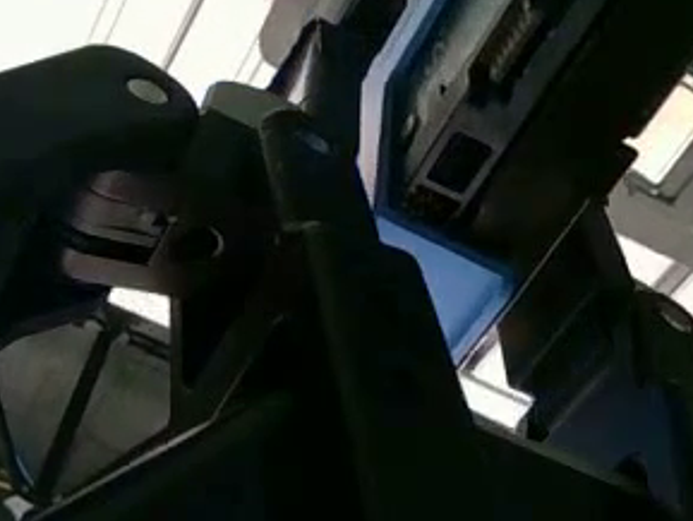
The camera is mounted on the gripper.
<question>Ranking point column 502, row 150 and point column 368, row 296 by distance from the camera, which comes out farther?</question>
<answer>Point column 502, row 150 is more distant.</answer>
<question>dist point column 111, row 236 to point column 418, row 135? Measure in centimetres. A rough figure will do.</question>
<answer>roughly 4 centimeters</answer>
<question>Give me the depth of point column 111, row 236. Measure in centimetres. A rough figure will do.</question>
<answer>10 centimeters or so.</answer>
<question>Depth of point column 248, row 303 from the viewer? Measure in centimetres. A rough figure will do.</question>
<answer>Estimated at 10 centimeters.</answer>
